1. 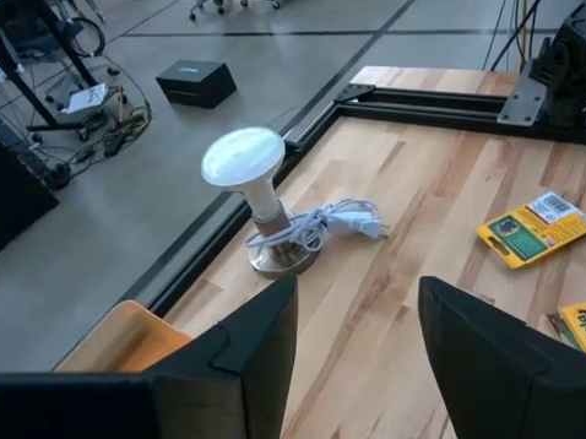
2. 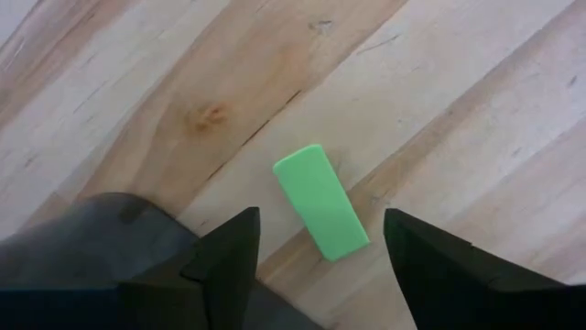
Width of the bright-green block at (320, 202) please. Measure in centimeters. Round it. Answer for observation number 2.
2 centimeters, roughly.
